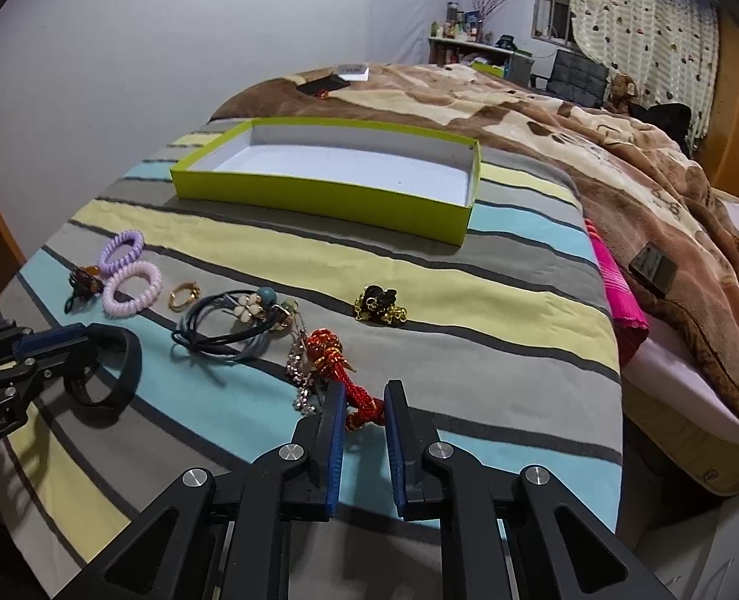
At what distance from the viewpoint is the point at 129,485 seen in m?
0.10

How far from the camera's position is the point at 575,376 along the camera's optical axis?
0.14 meters

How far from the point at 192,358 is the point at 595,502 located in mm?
220

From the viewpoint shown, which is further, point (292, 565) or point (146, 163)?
point (146, 163)

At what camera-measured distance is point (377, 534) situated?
98 mm

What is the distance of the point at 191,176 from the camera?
0.24 m

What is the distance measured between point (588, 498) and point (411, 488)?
0.11 m

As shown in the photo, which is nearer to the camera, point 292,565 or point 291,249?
point 292,565

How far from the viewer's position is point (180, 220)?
23.8 centimetres

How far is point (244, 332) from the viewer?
0.14 meters

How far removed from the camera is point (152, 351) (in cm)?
14.9

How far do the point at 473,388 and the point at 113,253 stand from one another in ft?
0.99

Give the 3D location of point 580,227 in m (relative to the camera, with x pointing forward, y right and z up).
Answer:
(0.242, 0.198, 0.069)

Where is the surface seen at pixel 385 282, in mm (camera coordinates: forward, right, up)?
(187, 10, 10)

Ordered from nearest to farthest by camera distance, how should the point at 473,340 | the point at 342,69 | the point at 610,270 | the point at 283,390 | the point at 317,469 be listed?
the point at 317,469, the point at 283,390, the point at 473,340, the point at 610,270, the point at 342,69

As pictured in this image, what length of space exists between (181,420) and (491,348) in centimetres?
16.2

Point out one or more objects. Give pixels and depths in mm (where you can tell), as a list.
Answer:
- black-gold brooch (382,303): 166 mm
- brown blanket (620,162)
- rhinestone clip (302,377): 145 mm

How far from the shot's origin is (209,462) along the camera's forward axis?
0.370 ft
